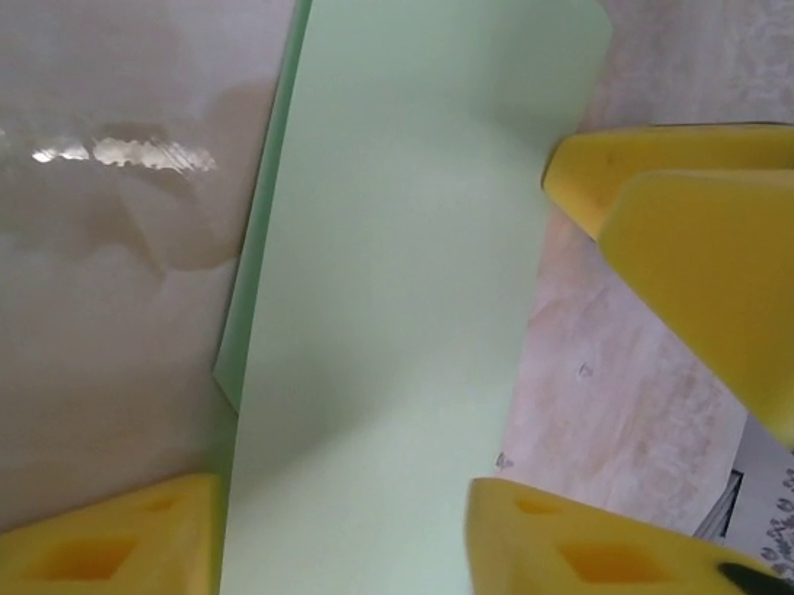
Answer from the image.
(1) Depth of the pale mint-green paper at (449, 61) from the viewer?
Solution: roughly 109 millimeters
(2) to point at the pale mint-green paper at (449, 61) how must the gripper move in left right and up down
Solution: right by 19 millimeters and up by 64 millimeters
